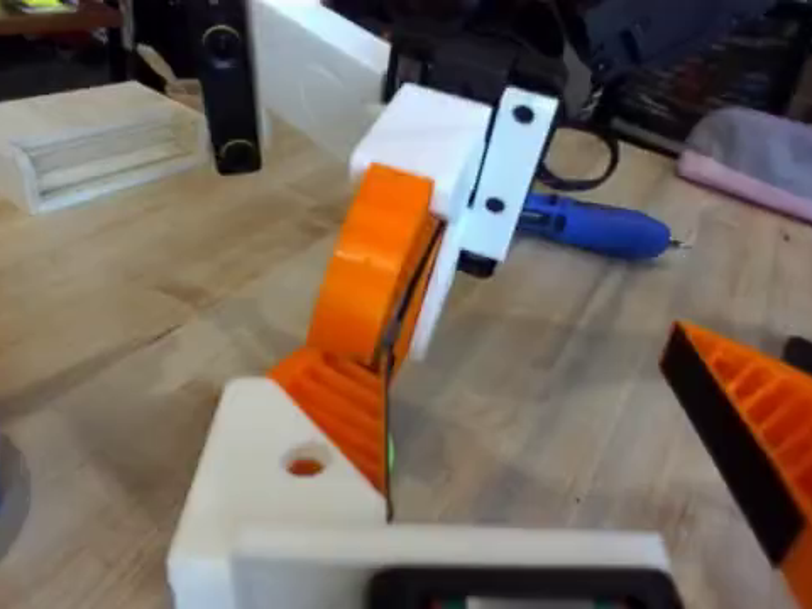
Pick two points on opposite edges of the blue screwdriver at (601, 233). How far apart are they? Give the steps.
True size ≈ 4.4 cm
Edges: (597, 252), (607, 207)
Size in the image = √((607 − 597)² + (252 − 207)²) = 46 px
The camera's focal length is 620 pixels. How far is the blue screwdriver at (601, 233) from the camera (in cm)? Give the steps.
Distance = focal length × true size ÷ size in the image = 620 × 4.4 ÷ 46 = 59.3 cm
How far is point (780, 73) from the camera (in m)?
1.61
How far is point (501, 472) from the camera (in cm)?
37.4
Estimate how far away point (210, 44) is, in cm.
30.3
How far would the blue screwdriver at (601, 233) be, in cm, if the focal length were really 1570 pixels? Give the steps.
Distance = focal length × true size ÷ size in the image = 1570 × 4.4 ÷ 46 = 150.2 cm
